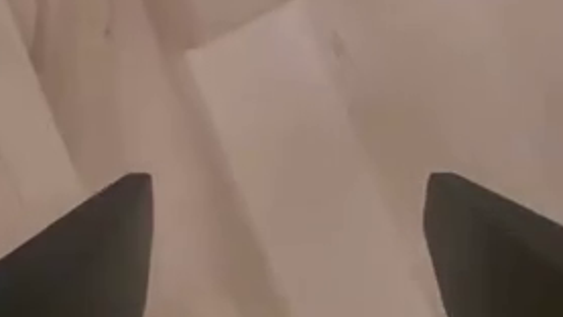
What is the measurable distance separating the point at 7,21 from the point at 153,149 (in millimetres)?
69

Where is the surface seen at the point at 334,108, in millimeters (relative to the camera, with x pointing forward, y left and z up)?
(198, -15, 15)

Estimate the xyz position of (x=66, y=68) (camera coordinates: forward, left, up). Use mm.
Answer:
(216, 73, 30)

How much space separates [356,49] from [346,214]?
0.161ft

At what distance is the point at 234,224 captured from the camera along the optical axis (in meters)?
0.210

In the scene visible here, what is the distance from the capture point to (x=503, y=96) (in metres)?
0.188

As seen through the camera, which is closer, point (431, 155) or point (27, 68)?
point (431, 155)

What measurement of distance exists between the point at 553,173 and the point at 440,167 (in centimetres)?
3.0

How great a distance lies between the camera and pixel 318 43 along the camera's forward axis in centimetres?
19.7

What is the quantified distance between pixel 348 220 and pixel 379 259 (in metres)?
0.014

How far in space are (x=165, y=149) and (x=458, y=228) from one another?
131mm

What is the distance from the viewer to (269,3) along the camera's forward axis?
19.8 cm

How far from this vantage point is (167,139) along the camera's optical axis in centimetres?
21.1

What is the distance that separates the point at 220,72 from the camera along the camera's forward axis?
0.671 feet

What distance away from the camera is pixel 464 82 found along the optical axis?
190 mm

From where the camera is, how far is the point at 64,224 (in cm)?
8.4

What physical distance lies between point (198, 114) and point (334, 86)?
44 mm

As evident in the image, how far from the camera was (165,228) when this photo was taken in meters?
0.215

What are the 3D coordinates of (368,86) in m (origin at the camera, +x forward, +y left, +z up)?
(0.195, -0.025, 0.022)
